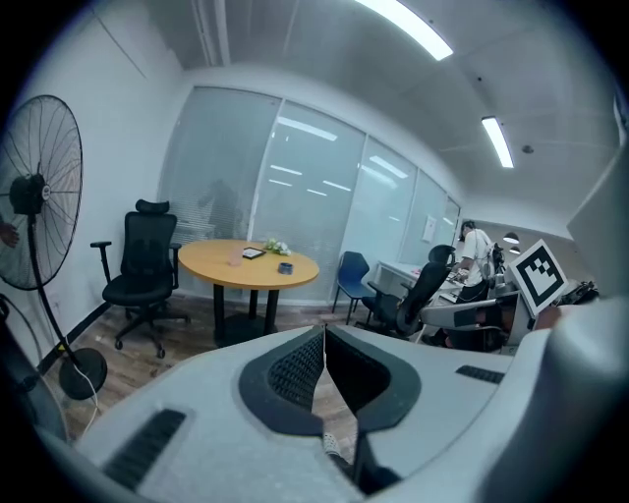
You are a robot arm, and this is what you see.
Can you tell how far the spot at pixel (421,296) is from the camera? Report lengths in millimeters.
I'd estimate 1021 millimeters.

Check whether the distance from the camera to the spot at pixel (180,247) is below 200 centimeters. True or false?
true

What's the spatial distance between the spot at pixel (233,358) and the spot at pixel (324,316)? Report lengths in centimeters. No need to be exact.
roughly 184 centimeters

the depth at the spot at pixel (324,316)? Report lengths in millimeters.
Approximately 1738 millimeters.

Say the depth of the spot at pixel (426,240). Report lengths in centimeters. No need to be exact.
Approximately 243 centimeters.

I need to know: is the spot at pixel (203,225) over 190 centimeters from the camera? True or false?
false

